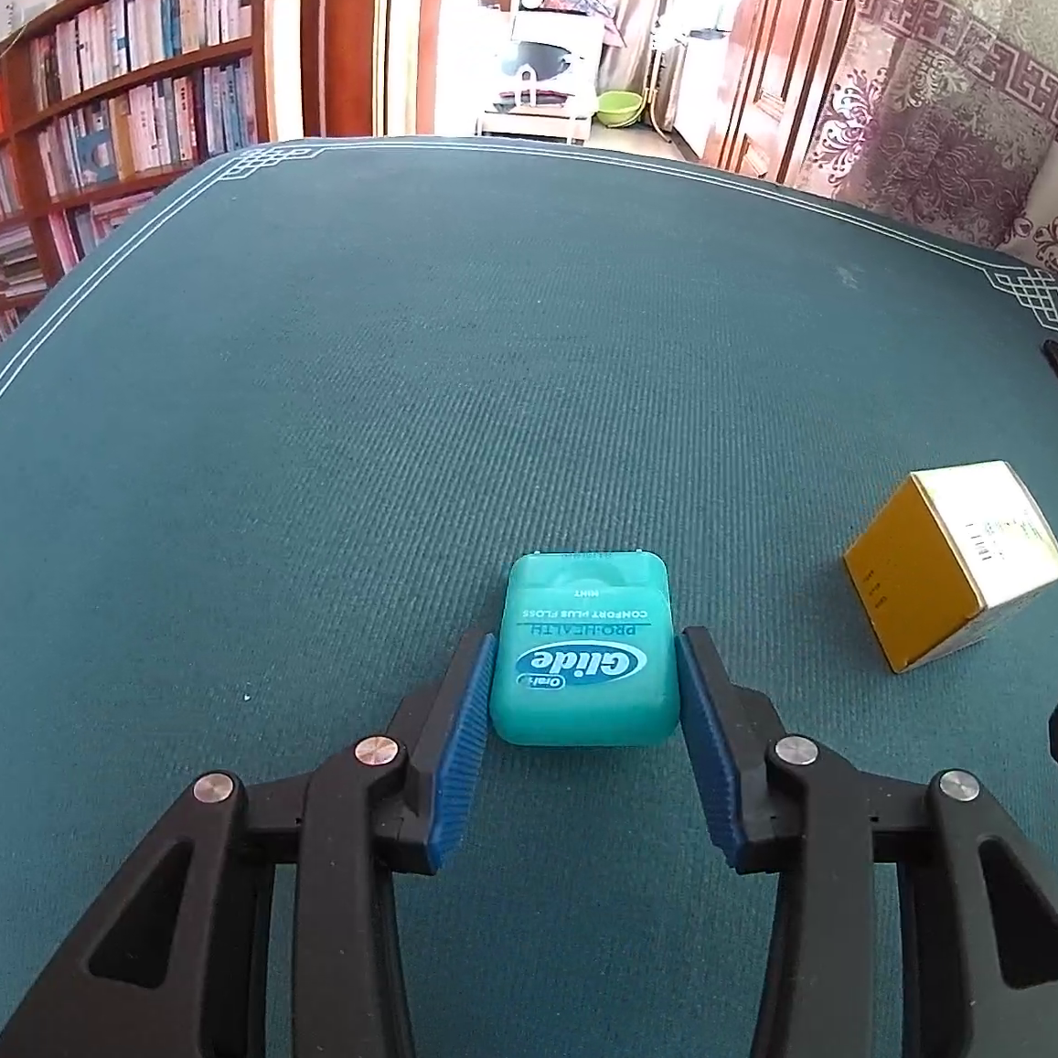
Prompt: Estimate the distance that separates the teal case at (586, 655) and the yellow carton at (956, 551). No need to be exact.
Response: roughly 4 inches

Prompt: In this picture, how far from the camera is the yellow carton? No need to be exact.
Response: roughly 5 inches

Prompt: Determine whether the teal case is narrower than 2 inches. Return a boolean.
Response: true

